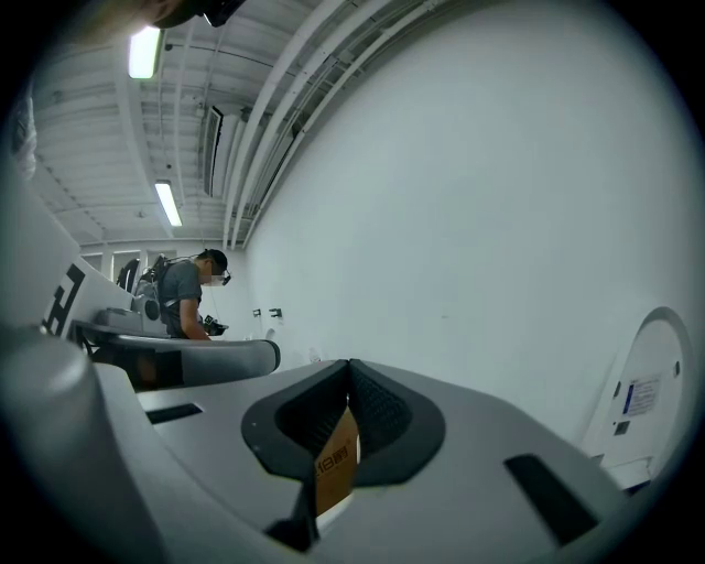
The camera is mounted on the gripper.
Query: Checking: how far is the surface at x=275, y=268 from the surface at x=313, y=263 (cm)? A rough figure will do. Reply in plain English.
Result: 86 centimeters or so.
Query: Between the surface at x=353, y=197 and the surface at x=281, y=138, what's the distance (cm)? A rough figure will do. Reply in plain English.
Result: About 112 centimeters.
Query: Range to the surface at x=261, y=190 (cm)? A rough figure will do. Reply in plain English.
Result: The depth is 188 centimeters.
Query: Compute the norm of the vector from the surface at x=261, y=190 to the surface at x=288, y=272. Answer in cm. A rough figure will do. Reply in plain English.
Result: ~131 centimeters
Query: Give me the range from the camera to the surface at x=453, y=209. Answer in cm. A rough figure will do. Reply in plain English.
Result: 49 centimeters from the camera.
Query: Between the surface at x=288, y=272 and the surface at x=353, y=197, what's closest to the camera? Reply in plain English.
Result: The surface at x=353, y=197, by the look of it.
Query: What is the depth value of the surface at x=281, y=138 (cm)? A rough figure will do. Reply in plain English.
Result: 117 centimeters from the camera.
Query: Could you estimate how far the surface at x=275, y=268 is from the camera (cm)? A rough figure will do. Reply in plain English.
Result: That's 178 centimeters.
